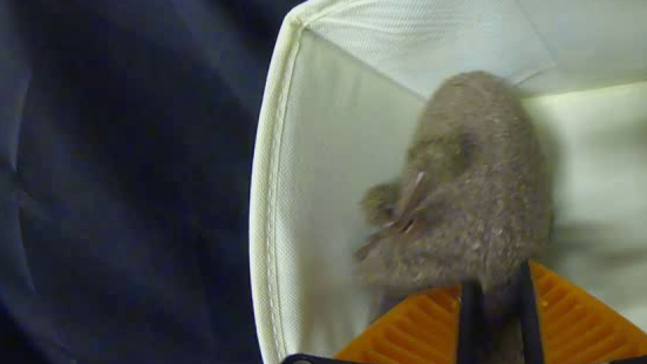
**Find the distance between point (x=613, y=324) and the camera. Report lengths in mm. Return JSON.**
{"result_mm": 77}

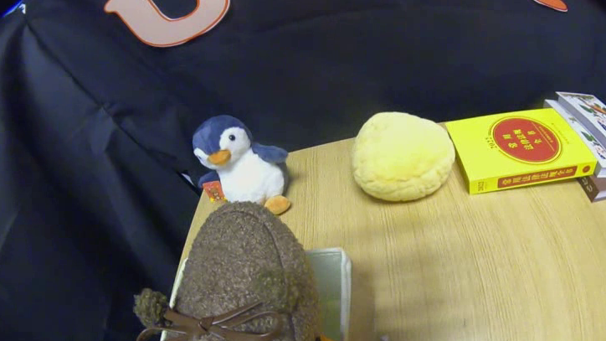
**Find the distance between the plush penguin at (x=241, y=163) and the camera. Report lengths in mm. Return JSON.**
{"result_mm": 454}

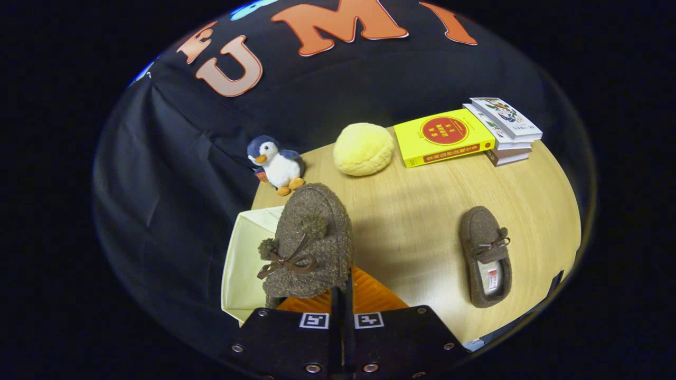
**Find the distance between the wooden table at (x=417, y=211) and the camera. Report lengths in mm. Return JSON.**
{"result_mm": 363}

